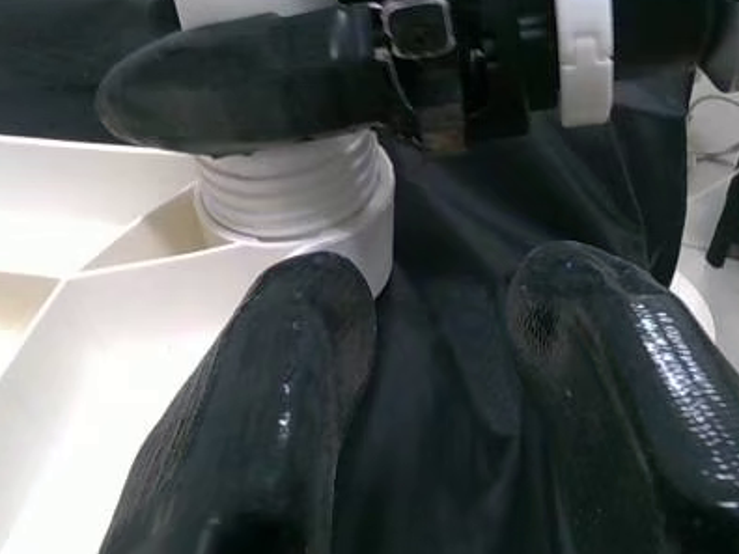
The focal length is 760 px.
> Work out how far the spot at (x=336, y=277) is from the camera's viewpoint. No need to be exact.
9 cm
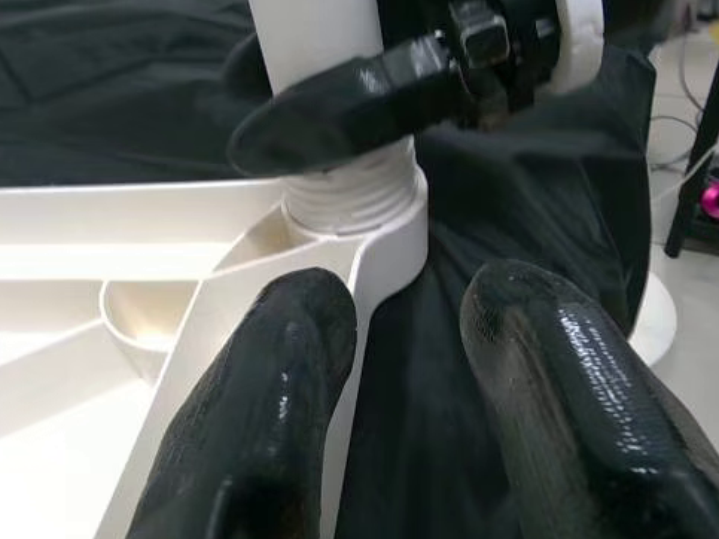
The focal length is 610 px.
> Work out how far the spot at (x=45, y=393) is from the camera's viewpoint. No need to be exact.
19 cm
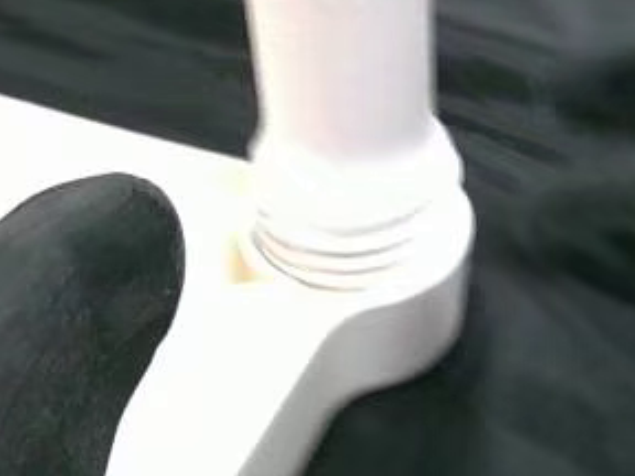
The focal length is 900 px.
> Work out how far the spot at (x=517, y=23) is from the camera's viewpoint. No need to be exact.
31 cm
